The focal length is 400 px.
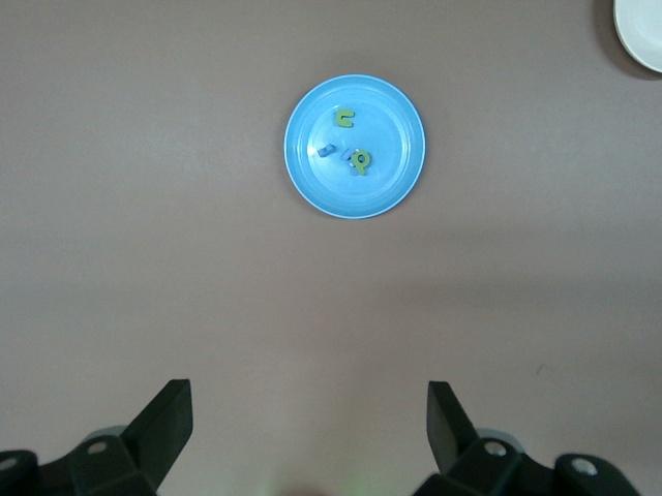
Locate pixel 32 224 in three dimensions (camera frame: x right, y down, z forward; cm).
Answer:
(-47.1, -4.3, 62.0)

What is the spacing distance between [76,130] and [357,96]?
1.385ft

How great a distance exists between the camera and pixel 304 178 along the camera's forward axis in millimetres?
586

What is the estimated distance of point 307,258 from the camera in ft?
2.034

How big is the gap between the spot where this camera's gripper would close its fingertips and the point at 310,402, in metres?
0.530

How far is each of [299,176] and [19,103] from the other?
0.431 metres

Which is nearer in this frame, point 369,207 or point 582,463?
point 582,463

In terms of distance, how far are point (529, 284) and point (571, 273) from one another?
6.7 centimetres

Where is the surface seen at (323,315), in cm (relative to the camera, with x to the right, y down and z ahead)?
(-1.8, 10.0, 63.4)

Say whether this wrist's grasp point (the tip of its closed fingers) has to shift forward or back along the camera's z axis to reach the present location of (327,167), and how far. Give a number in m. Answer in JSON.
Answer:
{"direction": "forward", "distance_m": 0.426}

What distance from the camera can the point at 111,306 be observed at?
64.0 centimetres

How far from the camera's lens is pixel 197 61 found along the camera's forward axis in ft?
1.888

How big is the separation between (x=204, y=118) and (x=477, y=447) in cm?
59.0

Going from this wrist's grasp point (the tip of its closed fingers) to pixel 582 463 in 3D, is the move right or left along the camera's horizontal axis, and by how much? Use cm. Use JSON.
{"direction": "right", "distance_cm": 7.0}

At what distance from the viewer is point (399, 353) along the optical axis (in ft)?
2.108

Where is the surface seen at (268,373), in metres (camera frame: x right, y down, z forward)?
(-0.107, 0.198, 0.653)

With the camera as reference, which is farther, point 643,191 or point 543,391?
point 543,391

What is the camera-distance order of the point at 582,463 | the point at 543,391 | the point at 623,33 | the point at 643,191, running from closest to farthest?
the point at 582,463
the point at 623,33
the point at 643,191
the point at 543,391

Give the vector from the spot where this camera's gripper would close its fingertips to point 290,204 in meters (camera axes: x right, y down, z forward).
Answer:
(-0.056, -0.135, 0.443)

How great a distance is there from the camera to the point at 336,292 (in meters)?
0.628

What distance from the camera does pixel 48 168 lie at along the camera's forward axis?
1.986ft

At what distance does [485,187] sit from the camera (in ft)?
1.957

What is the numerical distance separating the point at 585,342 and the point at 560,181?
10.31 inches

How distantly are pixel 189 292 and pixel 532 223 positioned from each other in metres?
0.540

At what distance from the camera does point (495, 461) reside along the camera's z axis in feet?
0.325

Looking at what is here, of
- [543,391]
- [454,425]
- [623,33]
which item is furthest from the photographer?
[543,391]
